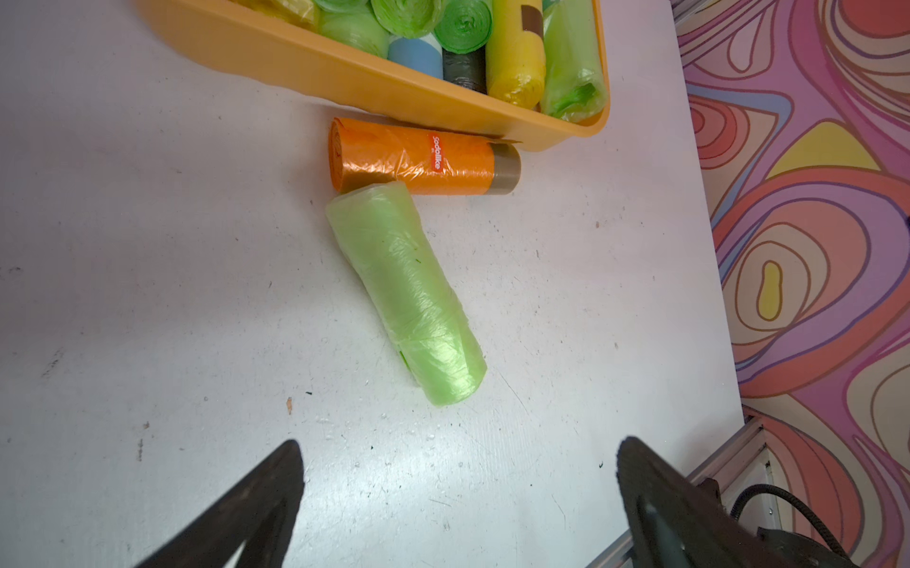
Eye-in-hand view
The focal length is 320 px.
Width across the green roll seen at (374, 219), please. Answer in centimeters. Answer in a sentence.
To grasp the green roll seen at (374, 219), the gripper must open about 4.8 centimeters.
Work out how long the green roll seen at (374, 219) is. Answer in centimeters. Answer in a sentence.
At its longest, the green roll seen at (374, 219) measures roughly 14.1 centimeters.
I'd like the distance from the camera to the storage box seen at (225, 36). Answer in centimeters. Answer in a sentence.
The depth of the storage box seen at (225, 36) is 15.6 centimeters.
Out of the green roll seen at (374, 219) and the slim yellow roll seen at (516, 60), which is closer in? Answer in a sentence.
Checking the green roll seen at (374, 219) against the slim yellow roll seen at (516, 60), the one with less depth is the green roll.
